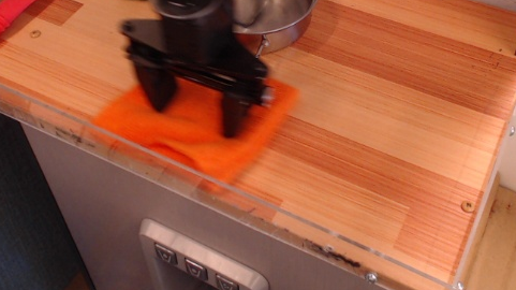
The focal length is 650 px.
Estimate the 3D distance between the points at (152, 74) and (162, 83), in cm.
1.8
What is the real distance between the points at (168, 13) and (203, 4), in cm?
2.0
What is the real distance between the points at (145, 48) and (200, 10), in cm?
7.5
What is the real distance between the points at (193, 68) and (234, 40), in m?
0.033
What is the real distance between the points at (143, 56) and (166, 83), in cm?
3.4
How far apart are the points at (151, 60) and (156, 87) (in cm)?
2.1
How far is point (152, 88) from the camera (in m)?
0.430
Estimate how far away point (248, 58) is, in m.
0.395
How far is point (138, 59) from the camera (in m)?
0.417
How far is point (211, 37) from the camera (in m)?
0.389
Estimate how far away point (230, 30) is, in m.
0.411
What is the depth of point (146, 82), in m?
0.428
